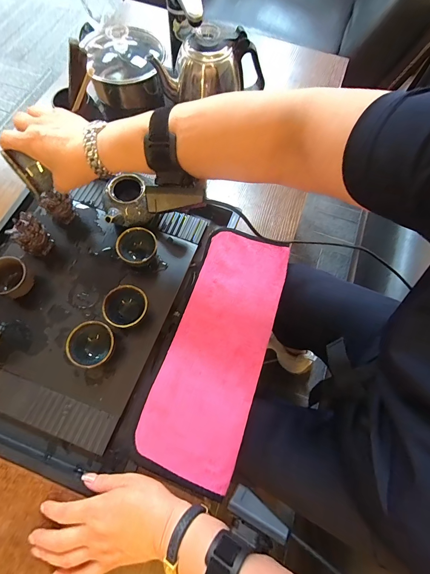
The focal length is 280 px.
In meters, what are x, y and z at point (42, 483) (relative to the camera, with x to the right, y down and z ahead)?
(-0.220, 0.250, 0.357)

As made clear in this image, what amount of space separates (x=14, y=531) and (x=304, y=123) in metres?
0.55

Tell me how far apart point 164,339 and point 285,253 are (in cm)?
24.8

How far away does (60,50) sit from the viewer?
4.858 ft

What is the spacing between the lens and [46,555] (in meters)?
0.31

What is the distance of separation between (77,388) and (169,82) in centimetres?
52.2

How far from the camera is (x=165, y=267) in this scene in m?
0.48

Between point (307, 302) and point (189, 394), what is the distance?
302mm

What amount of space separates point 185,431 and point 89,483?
131 mm

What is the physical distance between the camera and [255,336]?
42.9cm

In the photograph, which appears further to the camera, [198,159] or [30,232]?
[30,232]

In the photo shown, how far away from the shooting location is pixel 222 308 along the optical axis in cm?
44.2

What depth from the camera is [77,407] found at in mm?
394

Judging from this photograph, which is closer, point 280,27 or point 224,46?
point 224,46

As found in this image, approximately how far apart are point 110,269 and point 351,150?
392 millimetres

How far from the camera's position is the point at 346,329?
1.804 feet

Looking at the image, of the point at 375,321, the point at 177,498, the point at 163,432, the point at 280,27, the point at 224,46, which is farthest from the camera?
the point at 280,27

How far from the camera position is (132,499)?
0.32 meters

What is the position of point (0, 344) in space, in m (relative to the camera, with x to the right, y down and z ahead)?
(-0.325, 0.088, 0.425)

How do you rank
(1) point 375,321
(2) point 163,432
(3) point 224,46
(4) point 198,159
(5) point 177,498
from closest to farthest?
(4) point 198,159 < (5) point 177,498 < (2) point 163,432 < (3) point 224,46 < (1) point 375,321

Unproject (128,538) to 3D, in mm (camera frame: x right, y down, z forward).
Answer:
(-96, 279, 310)

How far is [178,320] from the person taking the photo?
0.46 meters
